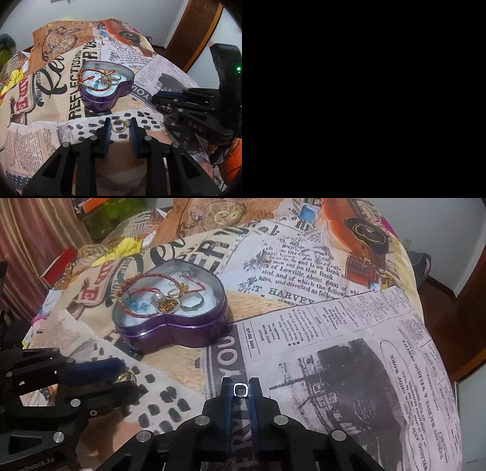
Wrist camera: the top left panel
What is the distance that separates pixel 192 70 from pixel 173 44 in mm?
1092

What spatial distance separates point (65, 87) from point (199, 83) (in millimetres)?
1296

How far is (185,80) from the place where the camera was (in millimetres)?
250

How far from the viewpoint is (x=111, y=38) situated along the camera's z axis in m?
0.361

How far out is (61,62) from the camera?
0.723 feet

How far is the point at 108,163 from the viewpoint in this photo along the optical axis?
0.083m

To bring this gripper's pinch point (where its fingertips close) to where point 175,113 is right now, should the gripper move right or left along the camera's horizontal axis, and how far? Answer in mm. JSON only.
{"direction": "right", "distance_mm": 71}

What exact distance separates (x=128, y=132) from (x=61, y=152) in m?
0.088

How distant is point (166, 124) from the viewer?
0.135m

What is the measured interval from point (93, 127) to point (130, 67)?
17.2 centimetres

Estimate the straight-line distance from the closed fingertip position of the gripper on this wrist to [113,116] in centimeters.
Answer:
1.4

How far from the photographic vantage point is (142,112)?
15.1 cm

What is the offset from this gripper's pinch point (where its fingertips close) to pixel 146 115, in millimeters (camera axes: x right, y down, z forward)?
(41, -5, 17)

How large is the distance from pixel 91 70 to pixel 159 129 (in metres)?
0.153

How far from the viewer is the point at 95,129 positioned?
0.376 ft

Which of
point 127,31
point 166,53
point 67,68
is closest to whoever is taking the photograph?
point 67,68

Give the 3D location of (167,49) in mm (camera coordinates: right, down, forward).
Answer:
(1090, -1128, 1764)

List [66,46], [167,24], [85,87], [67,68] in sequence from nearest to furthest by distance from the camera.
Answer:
[85,87] → [67,68] → [66,46] → [167,24]

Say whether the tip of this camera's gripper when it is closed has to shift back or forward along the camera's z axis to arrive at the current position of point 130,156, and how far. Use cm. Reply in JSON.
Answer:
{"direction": "back", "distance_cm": 3.7}

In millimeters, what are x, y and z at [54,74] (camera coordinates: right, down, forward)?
(-173, -59, 189)

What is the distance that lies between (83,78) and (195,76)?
1.281 m

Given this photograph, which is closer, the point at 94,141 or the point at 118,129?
the point at 94,141

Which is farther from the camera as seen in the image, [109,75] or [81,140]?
[109,75]

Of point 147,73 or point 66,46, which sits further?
point 66,46

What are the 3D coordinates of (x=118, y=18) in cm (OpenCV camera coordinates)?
(-4.0, -119.5, 102.9)

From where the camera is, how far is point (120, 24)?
21.61 inches

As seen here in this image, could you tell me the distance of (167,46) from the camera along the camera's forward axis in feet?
5.850
